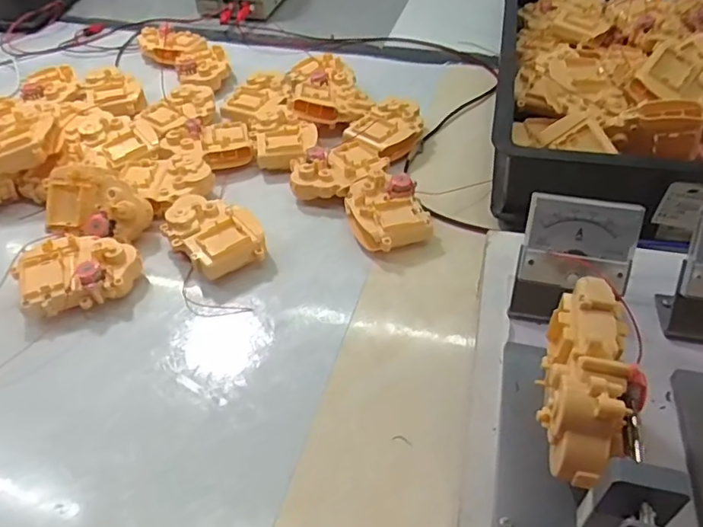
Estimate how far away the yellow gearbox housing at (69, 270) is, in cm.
47.8
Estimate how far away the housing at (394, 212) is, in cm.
52.3
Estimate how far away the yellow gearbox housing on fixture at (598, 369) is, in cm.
25.7
